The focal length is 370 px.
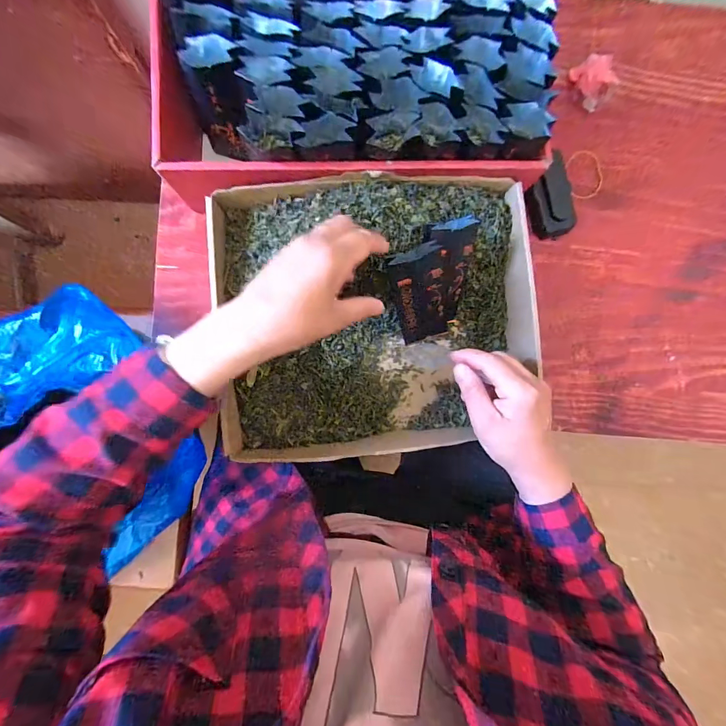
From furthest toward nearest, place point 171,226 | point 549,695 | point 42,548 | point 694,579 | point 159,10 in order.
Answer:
point 694,579 > point 171,226 > point 159,10 > point 42,548 > point 549,695

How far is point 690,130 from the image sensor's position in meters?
0.53

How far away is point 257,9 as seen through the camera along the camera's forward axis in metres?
0.35

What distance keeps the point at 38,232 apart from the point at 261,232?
1.00 m

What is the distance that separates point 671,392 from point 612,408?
3.06 inches

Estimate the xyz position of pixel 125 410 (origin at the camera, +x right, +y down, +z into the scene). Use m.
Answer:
(-0.156, 0.031, 0.244)

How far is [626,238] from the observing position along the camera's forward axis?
1.600ft

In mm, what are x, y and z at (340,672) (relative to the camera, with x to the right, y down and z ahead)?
(-13, 185, 223)

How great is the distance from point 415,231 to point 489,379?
16.0 cm

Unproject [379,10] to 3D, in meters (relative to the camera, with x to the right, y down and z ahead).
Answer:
(0.015, -0.331, 0.350)

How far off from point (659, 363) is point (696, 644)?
1.25m

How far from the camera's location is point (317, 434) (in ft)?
1.35

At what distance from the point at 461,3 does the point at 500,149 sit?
0.14m

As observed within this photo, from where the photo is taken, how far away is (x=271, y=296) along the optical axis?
26.5 centimetres

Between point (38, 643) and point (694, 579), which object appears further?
point (694, 579)

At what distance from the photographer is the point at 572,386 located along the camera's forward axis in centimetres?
47.1

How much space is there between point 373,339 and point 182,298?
0.792ft

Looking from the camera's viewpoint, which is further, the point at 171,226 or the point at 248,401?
the point at 171,226

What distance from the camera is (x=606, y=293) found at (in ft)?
1.56

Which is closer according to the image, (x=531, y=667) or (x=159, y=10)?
(x=531, y=667)

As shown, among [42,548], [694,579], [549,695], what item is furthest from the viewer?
[694,579]

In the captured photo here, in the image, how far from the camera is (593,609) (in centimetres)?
33.0

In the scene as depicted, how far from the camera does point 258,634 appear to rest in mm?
228
